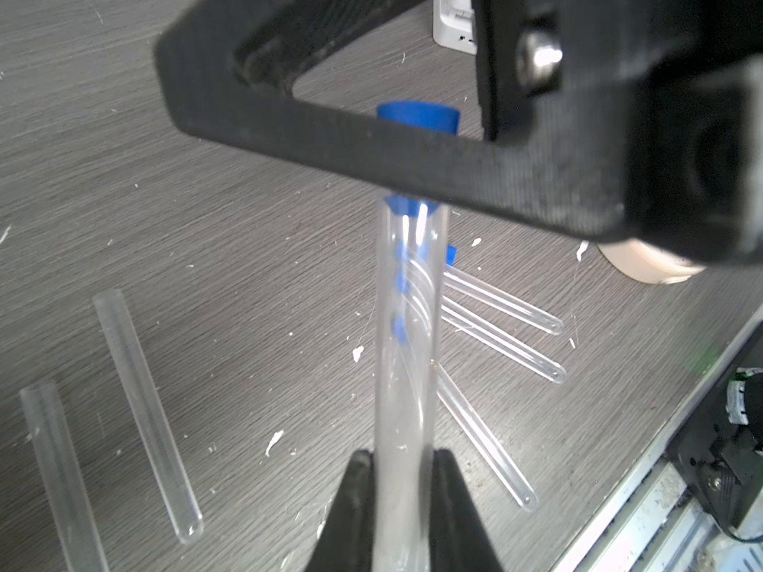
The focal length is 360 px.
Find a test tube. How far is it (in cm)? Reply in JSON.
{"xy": [112, 311], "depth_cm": 23.4}
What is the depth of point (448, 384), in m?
0.28
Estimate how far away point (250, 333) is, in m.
0.26
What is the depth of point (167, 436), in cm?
22.4
